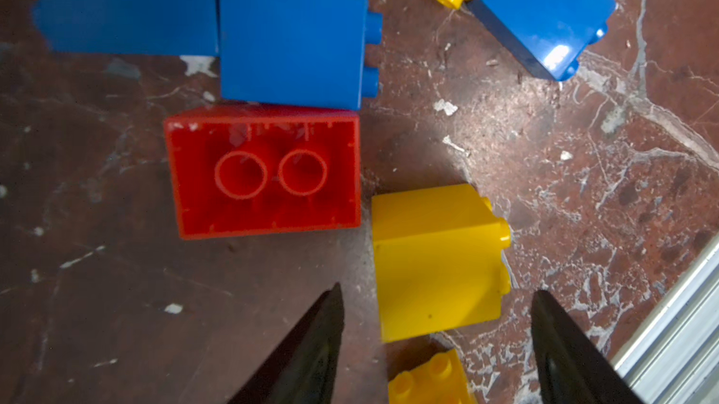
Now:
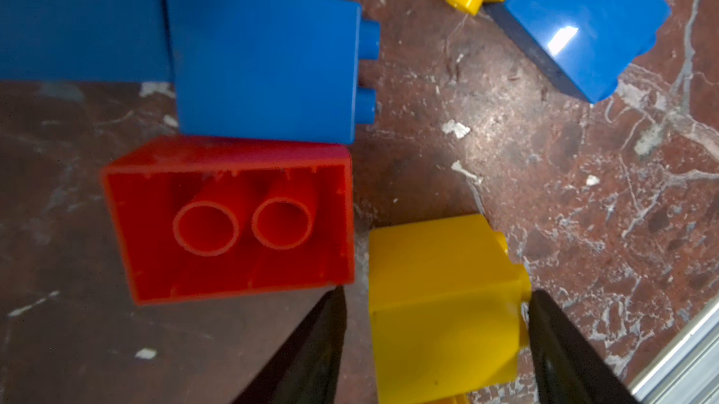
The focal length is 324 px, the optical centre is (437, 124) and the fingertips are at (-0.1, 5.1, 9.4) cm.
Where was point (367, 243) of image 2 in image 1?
[370, 206]
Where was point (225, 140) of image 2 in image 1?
[258, 105]
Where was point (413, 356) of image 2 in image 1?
[410, 288]
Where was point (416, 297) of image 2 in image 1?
[413, 235]
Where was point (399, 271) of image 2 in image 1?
[399, 219]
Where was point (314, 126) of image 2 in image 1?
[329, 94]
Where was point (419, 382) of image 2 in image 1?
[415, 314]
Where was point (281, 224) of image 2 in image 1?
[301, 174]
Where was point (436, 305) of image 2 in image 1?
[430, 242]
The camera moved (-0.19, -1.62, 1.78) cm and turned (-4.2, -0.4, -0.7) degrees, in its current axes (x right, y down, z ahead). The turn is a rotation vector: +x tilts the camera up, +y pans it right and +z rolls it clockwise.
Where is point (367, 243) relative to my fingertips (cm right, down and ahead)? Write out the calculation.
In image 1: (370, 206)
Lens distortion: small
With the camera's turn undone = (370, 206) rotated by (4.2, 0.4, 0.7) degrees = (373, 180)
Parallax in y = 180 − 243 = -63 px
Pixels from centre = 180 − 124 = 56 px
Depth = (focal length × move down − pixels from centre × move ahead) ÷ parallax = (324 × (-1.62) − 56 × 1.78) ÷ (-63) = (-524.88 − 99.68) ÷ (-63) = -624.56 ÷ (-63) = 9.9 cm
Right of the camera ≈ -2.1 cm
Down from the camera ≈ 3.4 cm
From the fingertips = (right, down, depth) − fingertips = (-2.1, 3.4, 9.9) − (-0.1, 5.1, 9.4) = (-2.0, -1.7, 0.5) cm
If I closed now, would that point be between the fingertips? maybe
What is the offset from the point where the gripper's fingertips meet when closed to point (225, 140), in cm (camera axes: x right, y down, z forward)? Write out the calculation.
In image 1: (258, 105)
Lens distortion: small
With the camera's turn undone = (258, 105) rotated by (4.2, 0.4, 0.7) degrees = (260, 79)
Parallax in y = 79 − 140 = -61 px
Pixels from centre = 79 − 124 = -45 px
Depth = (focal length × move down − pixels from centre × move ahead) ÷ parallax = (324 × (-1.62) − (-45) × 1.78) ÷ (-61) = (-524.88 − (-80.1)) ÷ (-61) = -444.78 ÷ (-61) = 7.3 cm
Right of the camera = (x − centre x) × depth ÷ focal length = (225 − 437) × 7.3 ÷ 324 = -4.8 cm
Down from the camera = (y − centre y) × depth ÷ focal length = (140 − 124) × 7.3 ÷ 324 = 0.4 cm
From the fingertips = (right, down, depth) − fingertips = (-4.8, 0.4, 7.3) − (-0.1, 5.1, 9.4) = (-4.7, -4.7, -2.1) cm
If I closed now, would that point be between the fingertips? no
